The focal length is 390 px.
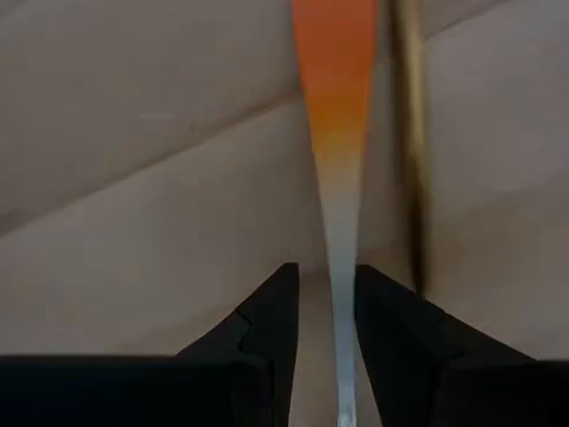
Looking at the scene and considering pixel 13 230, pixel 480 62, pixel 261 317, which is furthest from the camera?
pixel 13 230

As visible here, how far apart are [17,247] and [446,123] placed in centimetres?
13.5

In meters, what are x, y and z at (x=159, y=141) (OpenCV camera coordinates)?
(-0.036, -0.020, 0.111)

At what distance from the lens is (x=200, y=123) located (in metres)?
0.11

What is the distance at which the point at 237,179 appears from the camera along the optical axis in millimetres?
112

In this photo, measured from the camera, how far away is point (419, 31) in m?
0.10

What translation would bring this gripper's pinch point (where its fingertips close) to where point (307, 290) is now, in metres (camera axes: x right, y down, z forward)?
(-0.006, 0.004, 0.012)

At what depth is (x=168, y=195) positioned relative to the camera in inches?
4.52

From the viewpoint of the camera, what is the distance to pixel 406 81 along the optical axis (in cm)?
10.1

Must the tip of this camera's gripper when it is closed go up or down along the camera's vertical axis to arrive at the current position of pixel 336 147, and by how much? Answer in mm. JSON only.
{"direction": "up", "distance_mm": 37}

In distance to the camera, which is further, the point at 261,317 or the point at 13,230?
the point at 13,230

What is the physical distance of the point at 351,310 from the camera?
114mm

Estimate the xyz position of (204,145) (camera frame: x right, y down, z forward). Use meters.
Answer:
(-0.023, -0.019, 0.110)

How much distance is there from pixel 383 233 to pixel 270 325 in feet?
0.19

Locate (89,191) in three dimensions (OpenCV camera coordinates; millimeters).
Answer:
(-58, -7, 116)

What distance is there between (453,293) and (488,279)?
12 millimetres

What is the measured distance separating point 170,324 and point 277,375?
71 mm

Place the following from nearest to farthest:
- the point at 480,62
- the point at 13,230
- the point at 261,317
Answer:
the point at 261,317 < the point at 480,62 < the point at 13,230

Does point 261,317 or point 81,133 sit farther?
point 81,133

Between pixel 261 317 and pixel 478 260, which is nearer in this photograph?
pixel 261 317

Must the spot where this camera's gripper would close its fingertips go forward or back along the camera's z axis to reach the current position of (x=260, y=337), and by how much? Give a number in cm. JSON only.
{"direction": "back", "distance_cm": 4.5}

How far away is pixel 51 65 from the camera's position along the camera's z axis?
0.11 metres

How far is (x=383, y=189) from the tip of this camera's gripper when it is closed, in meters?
0.03

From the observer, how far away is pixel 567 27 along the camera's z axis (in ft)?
0.32

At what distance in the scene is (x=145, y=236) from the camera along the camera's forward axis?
0.12 metres

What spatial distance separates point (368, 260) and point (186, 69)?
75mm
